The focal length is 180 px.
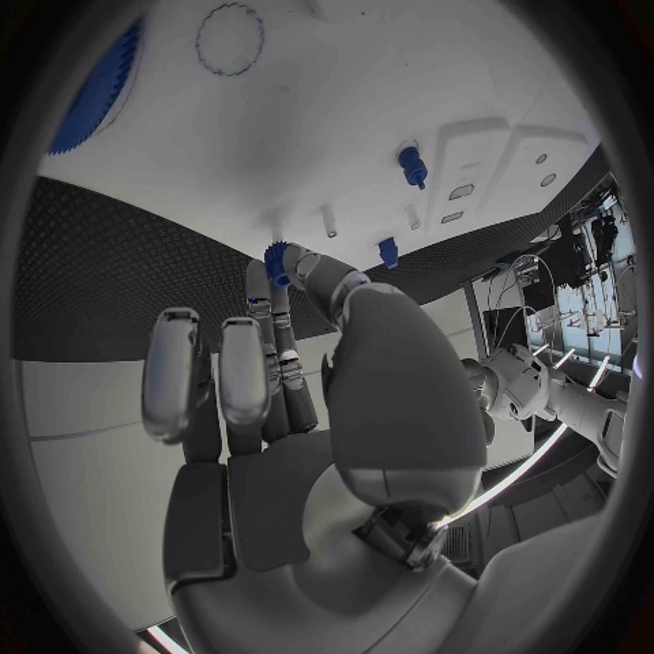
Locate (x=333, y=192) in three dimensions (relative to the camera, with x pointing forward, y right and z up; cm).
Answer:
(12.0, 0.8, 7.8)

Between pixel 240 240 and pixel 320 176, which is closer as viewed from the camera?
pixel 320 176

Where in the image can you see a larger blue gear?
(98,91)

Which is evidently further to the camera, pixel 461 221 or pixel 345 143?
pixel 461 221

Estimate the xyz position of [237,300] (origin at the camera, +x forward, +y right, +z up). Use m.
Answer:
(0.270, -0.131, 0.034)

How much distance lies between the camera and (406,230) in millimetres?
185

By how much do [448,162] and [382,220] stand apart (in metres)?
0.077

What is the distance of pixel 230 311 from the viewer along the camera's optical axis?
30.4 centimetres

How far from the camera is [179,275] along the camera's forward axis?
160 mm

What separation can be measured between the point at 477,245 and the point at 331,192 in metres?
0.345

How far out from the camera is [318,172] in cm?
10.0

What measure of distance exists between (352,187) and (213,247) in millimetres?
125

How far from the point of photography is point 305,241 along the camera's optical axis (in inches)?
6.66

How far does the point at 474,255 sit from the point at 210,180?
0.502m

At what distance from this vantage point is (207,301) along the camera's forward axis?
24.4 centimetres

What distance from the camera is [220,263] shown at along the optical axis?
17.0 centimetres

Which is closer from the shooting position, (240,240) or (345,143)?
(345,143)

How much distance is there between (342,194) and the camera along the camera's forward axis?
122mm

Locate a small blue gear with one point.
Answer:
[278, 260]
